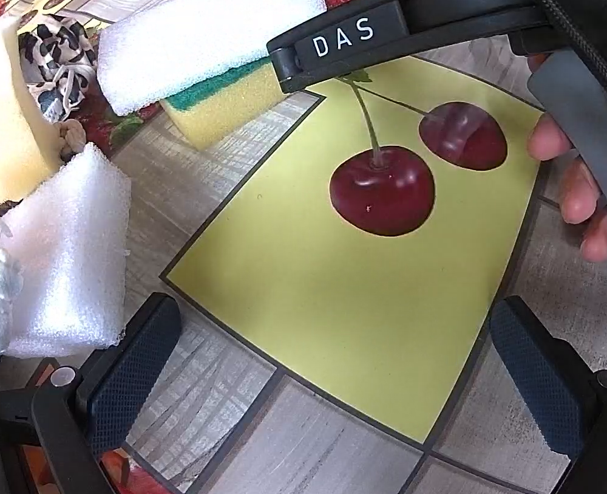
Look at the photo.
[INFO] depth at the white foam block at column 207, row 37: 5 in
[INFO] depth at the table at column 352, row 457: 4 in
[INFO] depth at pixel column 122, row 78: 5 in
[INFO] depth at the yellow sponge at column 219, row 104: 5 in
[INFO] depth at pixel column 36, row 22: 10 in
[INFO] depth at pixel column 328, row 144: 6 in
